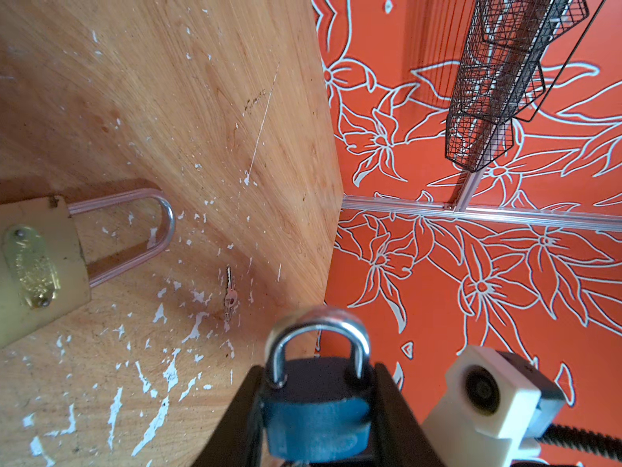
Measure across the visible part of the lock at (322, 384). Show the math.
True size ≈ 3.4 cm
Opposite edges: (264, 380), (372, 388)
Size in the image = √((372 − 264)² + (388 − 380)²) = 108 px
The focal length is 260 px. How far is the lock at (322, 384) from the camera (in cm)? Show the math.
Depth = focal length × true size / size in the image = 260 × 3.4 / 108 = 8.2 cm
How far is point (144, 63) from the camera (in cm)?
17.8
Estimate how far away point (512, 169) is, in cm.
71.9
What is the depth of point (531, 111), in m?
0.567
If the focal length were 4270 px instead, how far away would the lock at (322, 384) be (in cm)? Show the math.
Depth = focal length × true size / size in the image = 4270 × 3.4 / 108 = 134.4 cm
